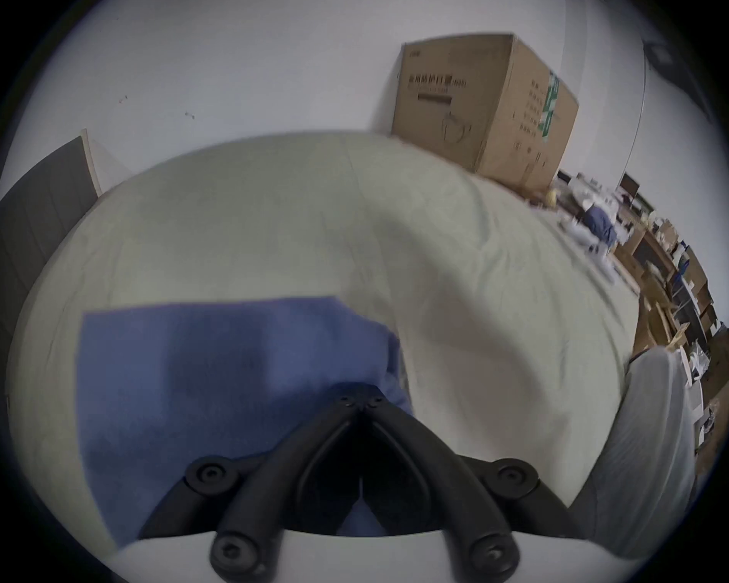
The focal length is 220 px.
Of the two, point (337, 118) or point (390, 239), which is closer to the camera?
point (390, 239)

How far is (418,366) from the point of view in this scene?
14.6cm

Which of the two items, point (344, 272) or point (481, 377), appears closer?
point (481, 377)

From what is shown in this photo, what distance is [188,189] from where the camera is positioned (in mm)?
298

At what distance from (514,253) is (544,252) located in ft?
0.32

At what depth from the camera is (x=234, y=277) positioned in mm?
175

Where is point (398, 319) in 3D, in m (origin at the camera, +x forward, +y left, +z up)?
(0.170, -0.027, -0.022)

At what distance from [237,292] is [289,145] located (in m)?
0.55

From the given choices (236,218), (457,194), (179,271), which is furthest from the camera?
(457,194)

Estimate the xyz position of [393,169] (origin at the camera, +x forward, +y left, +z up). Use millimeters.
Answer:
(416, -62, 258)

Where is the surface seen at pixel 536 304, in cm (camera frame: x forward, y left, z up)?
(20.3, -20.1, -1.5)

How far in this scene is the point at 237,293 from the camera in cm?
16.5

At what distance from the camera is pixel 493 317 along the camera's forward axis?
7.20 inches

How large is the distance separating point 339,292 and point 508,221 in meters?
0.35

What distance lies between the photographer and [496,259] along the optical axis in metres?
0.25

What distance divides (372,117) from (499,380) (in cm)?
112.9

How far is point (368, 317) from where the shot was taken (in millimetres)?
168

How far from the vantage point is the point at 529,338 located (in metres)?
0.17

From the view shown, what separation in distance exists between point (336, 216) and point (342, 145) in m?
0.44

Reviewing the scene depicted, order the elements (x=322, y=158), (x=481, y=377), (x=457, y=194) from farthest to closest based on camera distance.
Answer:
(x=322, y=158)
(x=457, y=194)
(x=481, y=377)

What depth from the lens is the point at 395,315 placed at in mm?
172

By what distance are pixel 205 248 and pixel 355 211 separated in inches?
7.34

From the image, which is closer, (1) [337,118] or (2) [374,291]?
(2) [374,291]
